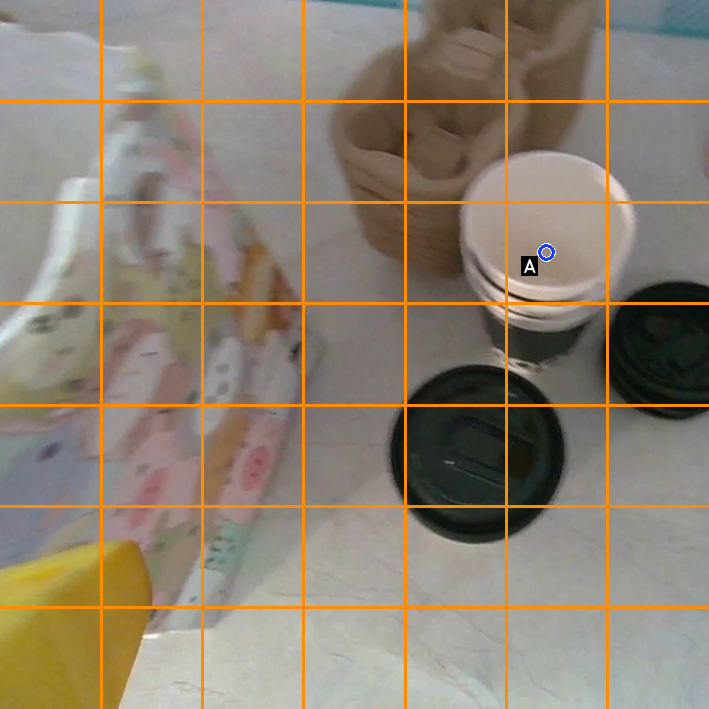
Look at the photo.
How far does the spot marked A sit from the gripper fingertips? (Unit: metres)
0.261
